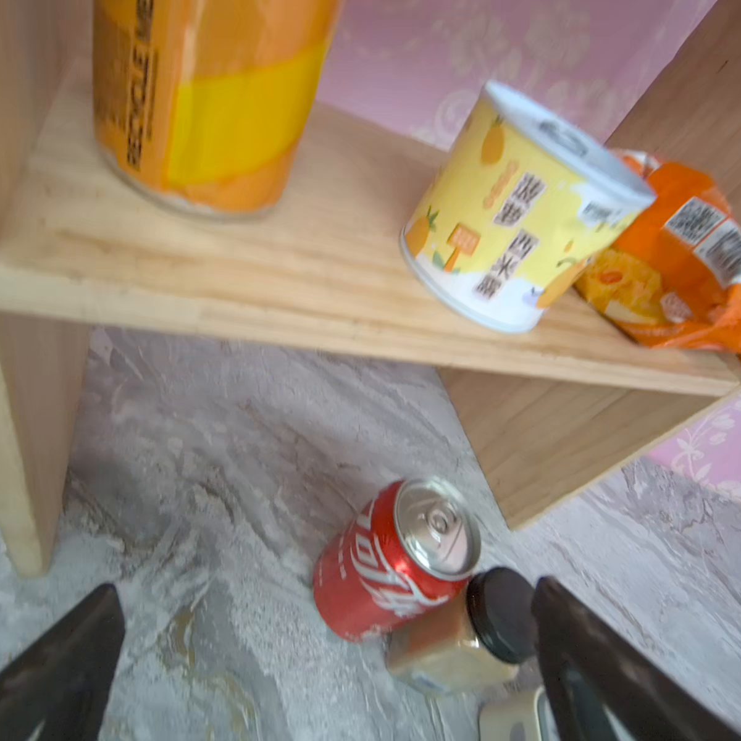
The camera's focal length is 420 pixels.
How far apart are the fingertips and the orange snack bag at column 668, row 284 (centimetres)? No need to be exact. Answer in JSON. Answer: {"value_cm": 21}
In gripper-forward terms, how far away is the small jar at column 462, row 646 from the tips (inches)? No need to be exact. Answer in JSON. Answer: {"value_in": 3}
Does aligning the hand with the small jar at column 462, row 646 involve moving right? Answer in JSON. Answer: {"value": true}
